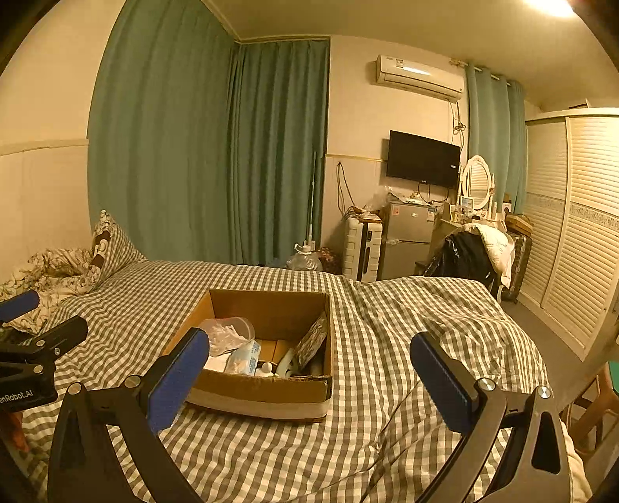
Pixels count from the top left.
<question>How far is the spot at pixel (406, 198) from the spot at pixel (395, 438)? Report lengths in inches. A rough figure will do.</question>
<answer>73</answer>
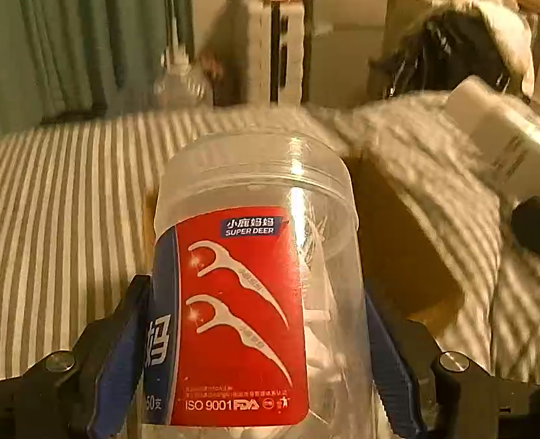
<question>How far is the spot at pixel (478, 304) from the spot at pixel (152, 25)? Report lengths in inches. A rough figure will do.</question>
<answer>81</answer>
